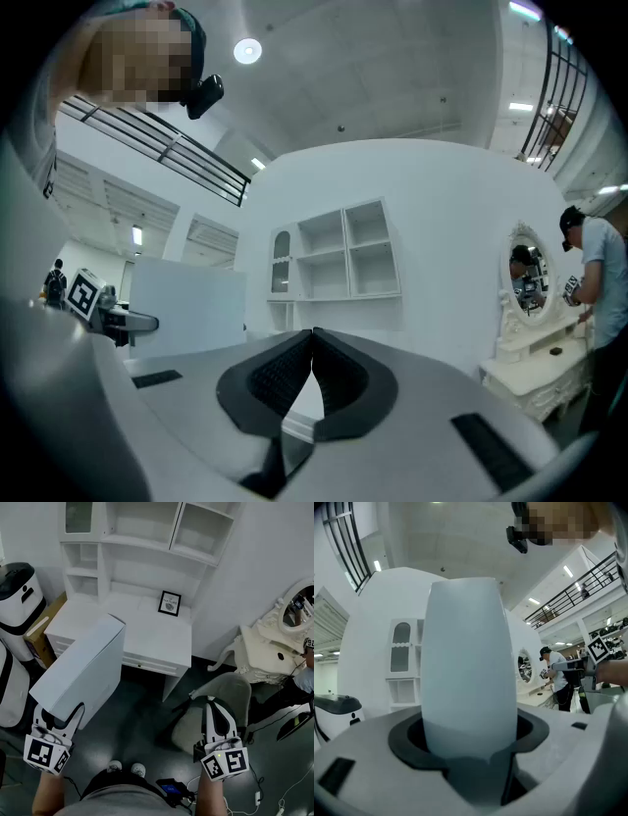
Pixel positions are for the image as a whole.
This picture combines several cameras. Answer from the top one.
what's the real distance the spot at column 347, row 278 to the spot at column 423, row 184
105.0 centimetres
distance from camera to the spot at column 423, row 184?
103.4 centimetres
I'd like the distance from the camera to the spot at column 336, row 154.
164.4 centimetres
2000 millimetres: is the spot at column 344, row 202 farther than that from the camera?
no
